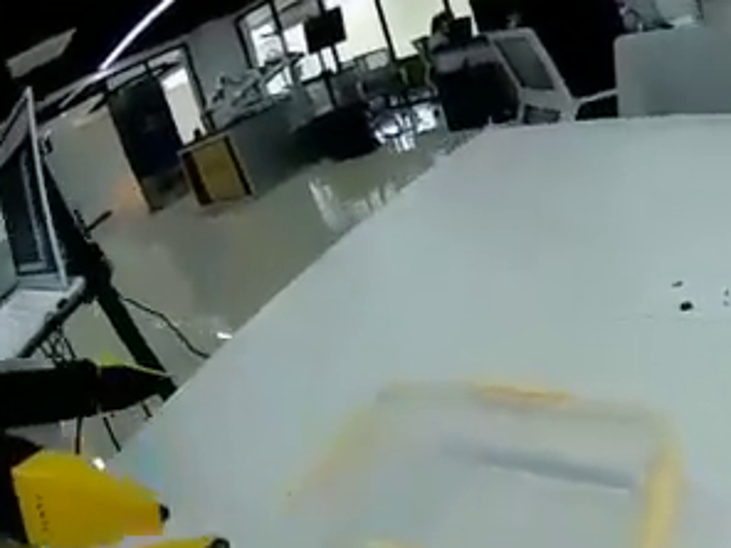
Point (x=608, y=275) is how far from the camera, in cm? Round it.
44 cm
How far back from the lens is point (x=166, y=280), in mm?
3880 mm
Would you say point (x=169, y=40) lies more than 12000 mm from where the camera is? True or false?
false
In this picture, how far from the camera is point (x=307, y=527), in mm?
329 mm
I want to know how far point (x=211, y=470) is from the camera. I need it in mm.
428 mm
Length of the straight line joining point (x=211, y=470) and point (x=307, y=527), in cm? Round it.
14 cm
